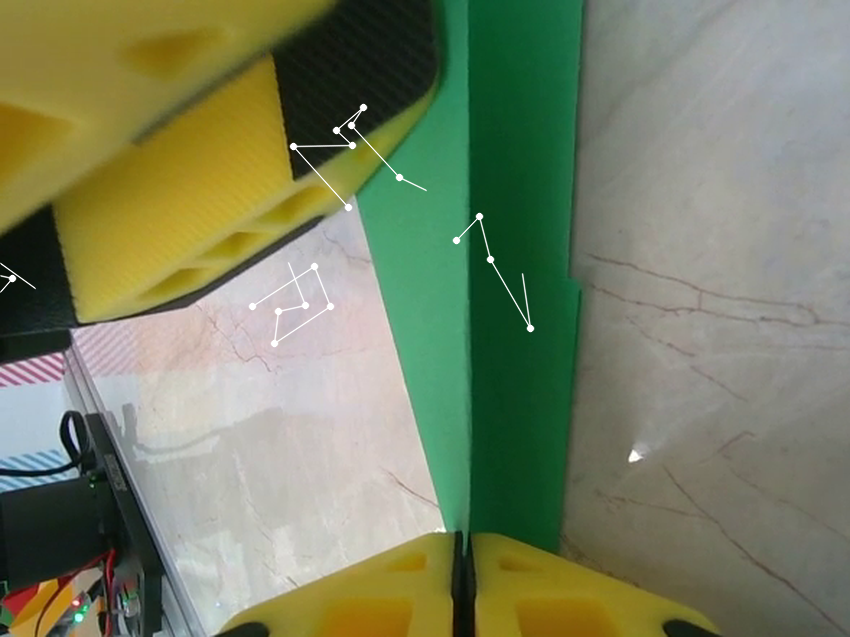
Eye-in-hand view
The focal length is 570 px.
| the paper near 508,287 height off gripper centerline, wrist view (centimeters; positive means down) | -4.4 |
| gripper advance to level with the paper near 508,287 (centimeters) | 1.0 |
